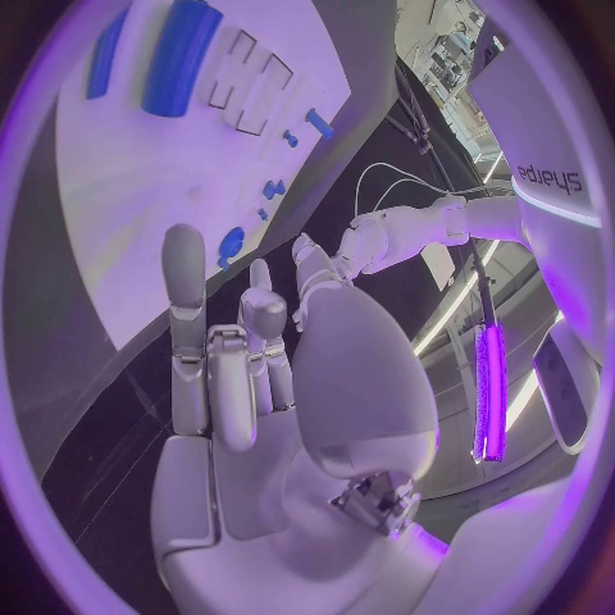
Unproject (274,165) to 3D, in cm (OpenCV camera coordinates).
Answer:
(-4.3, -18.6, 24.7)

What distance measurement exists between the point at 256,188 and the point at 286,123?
10.2 centimetres

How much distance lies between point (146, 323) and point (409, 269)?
1.23 meters

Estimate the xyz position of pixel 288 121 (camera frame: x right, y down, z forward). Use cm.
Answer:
(-1.6, -19.9, 18.0)

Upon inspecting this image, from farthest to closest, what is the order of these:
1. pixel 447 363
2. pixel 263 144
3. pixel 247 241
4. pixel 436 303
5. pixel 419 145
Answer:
1. pixel 447 363
2. pixel 436 303
3. pixel 419 145
4. pixel 247 241
5. pixel 263 144

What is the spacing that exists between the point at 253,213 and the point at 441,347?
3053mm

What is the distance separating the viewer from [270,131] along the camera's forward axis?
175 mm

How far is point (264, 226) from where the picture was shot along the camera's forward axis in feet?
1.36

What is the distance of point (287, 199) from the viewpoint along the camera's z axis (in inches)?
16.18

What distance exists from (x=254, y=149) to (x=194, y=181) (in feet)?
0.28

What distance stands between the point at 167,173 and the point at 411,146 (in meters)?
0.81

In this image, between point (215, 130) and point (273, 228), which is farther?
point (273, 228)

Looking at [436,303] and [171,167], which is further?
[436,303]

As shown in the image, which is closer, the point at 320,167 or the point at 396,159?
the point at 320,167

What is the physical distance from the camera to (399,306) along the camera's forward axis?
3.379ft

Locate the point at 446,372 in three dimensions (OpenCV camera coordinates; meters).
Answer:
(2.175, 0.787, 1.970)

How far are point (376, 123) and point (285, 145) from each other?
50.1cm

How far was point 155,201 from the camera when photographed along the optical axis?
0.390 feet

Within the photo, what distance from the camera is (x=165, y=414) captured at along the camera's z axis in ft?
1.88

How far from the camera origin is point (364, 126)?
0.40m

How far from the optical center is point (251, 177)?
0.741ft

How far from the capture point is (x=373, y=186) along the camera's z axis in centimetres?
63.5

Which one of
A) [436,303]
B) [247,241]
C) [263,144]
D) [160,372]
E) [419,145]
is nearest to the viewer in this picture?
[263,144]
